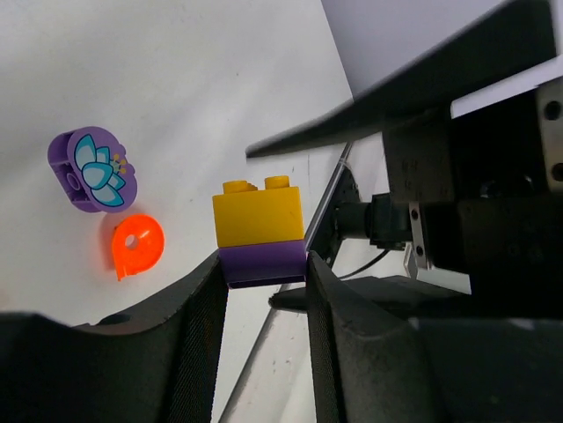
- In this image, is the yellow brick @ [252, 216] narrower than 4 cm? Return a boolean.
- True
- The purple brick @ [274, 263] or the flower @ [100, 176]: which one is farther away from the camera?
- My answer is the flower.
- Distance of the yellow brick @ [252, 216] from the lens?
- 12.2 cm from the camera.
